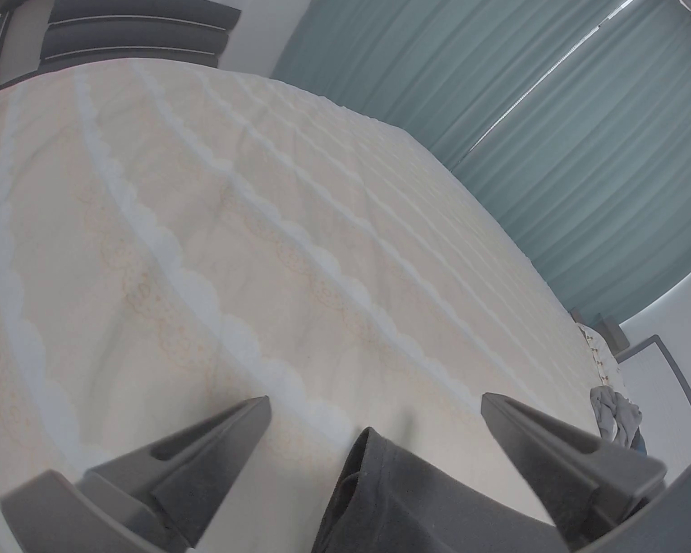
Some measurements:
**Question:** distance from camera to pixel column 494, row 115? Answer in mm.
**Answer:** Depth: 1031 millimetres.

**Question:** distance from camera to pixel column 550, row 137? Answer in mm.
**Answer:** Depth: 906 millimetres.

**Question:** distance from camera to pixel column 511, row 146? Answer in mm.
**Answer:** Depth: 1052 millimetres.

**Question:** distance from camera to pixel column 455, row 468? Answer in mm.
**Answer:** Depth: 111 millimetres.

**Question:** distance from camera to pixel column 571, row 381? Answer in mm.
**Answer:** Depth: 343 millimetres.

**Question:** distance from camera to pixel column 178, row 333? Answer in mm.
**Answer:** Depth: 88 millimetres.

